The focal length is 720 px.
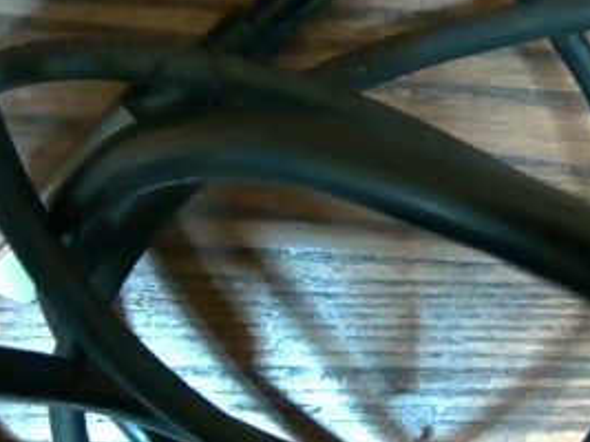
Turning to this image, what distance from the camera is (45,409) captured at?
104mm

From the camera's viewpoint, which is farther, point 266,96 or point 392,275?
point 392,275

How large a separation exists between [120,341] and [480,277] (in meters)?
0.05

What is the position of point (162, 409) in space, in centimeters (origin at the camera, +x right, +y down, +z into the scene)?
(-1.5, 2.2, 8.4)

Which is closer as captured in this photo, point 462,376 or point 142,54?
point 142,54

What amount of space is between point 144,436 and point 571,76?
0.07m

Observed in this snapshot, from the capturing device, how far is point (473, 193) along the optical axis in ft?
0.17

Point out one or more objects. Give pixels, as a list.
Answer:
- cables (527,222)

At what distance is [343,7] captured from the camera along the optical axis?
8.1cm

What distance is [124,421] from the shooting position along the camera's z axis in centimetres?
9.1

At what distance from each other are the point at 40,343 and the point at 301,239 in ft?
0.12

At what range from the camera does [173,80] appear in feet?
0.25

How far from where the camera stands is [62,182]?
8.0 cm

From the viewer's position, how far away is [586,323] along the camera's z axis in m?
0.10

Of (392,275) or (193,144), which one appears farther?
(392,275)

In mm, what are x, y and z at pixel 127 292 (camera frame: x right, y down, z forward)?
(-22, 9, 96)

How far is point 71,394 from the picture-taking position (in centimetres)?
8.5

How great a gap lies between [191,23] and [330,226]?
0.099ft
